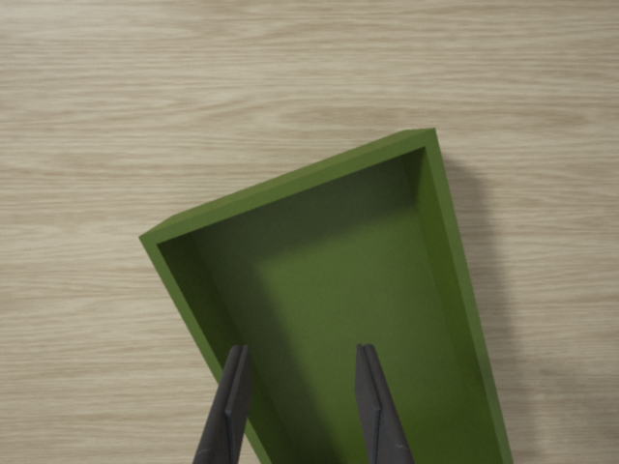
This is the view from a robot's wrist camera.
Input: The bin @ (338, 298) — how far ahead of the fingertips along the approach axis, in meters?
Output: 0.149 m
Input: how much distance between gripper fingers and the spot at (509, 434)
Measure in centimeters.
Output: 32.1 cm
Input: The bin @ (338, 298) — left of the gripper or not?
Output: no
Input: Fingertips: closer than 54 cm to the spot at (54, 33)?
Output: yes
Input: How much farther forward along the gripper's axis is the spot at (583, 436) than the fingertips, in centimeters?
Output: 15.6 cm
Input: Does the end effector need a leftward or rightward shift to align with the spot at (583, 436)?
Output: right
